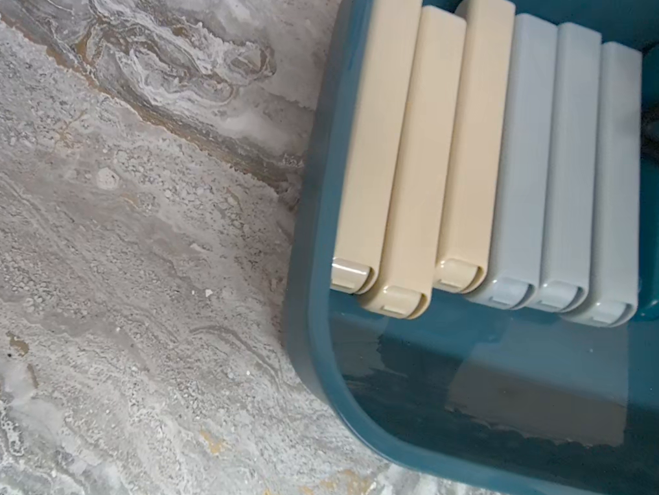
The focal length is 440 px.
- For the surface at (512, 163) and the surface at (172, 271), how much farther from the camera is the first?
[a] 8 cm [b] 1 cm [c] 2 cm [d] 4 cm
- d
- For the surface at (578, 325) and the surface at (153, 36), how much farther from the camera is the first?
[a] 12 cm [b] 7 cm [c] 3 cm [d] 4 cm
- b
- Please verify whether the lens is less than 10 cm from the surface at (397, 359).
[a] No [b] Yes
- a
- Find the real distance, not the image one, between the surface at (172, 271) and the surface at (397, 359).
[a] 7 cm [b] 12 cm
- b
- Does the surface at (569, 257) sit beyond the 10 cm mark from the camera?
[a] No [b] Yes
- b
- What's the 3D distance the surface at (578, 325) to the surface at (153, 36)?
[a] 6 cm [b] 10 cm [c] 28 cm [d] 17 cm
- c
- If you stretched a string from the surface at (512, 163) straight to the surface at (188, 77), how long would it be?
[a] 16 cm [b] 35 cm
- a
